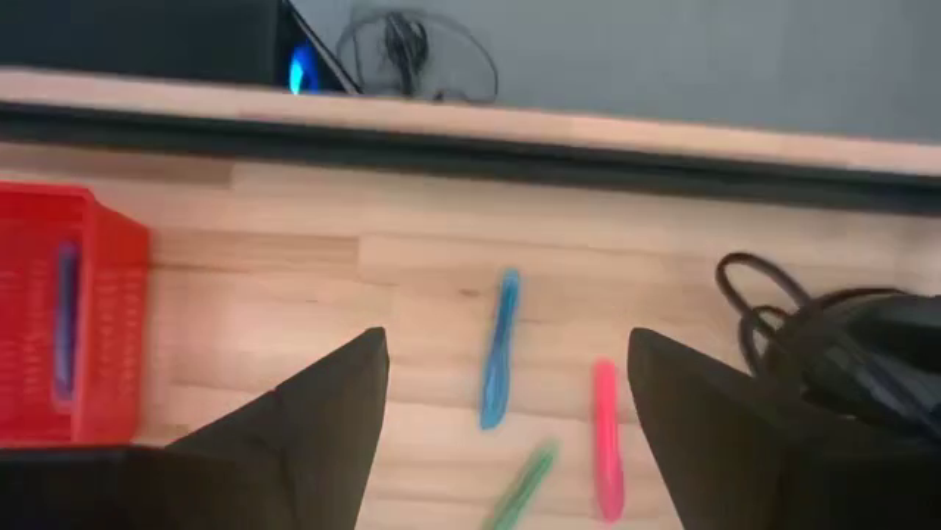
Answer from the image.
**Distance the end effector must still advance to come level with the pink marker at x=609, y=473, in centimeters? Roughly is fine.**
11 centimeters

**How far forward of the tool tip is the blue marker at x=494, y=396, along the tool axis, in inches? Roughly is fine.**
5 inches

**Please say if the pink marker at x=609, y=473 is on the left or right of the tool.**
Right

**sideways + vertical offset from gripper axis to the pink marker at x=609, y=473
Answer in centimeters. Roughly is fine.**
7 centimeters right; 15 centimeters down

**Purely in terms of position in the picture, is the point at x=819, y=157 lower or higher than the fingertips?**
Higher

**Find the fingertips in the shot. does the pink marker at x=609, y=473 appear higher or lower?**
Lower

